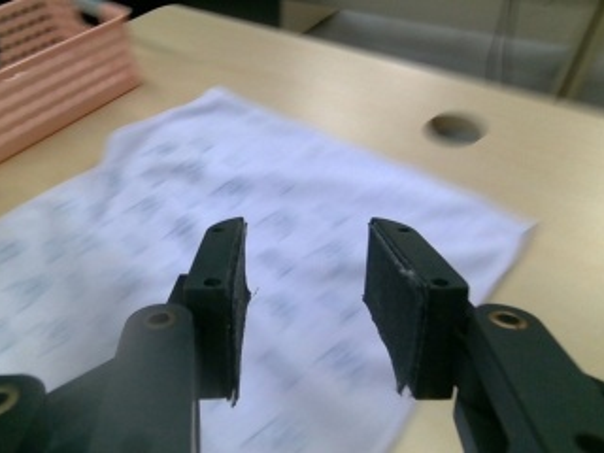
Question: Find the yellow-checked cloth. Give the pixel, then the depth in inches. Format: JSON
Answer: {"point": null, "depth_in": null}

Question: How far from the camera would you say the point at x=378, y=138 is, in inches? A rough figure will do. Format: JSON
Answer: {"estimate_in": 15}

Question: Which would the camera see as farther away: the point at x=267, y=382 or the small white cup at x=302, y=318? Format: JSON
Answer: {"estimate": null}

Question: Can the camera see the cloth right now? Format: JSON
Answer: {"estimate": true}

Question: What's the spatial distance between the point at x=397, y=259 and the point at x=338, y=155, in inches? A rough figure will do. Format: JSON
Answer: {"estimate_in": 11}

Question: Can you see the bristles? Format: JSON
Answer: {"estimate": false}

